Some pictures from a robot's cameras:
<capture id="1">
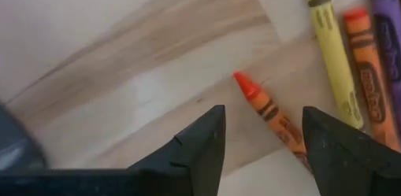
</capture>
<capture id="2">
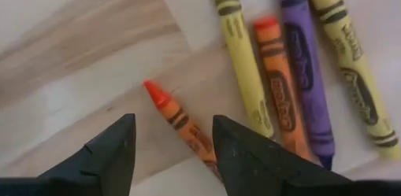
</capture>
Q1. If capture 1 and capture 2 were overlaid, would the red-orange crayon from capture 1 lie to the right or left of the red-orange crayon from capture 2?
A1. right

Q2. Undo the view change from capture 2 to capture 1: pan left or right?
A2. right

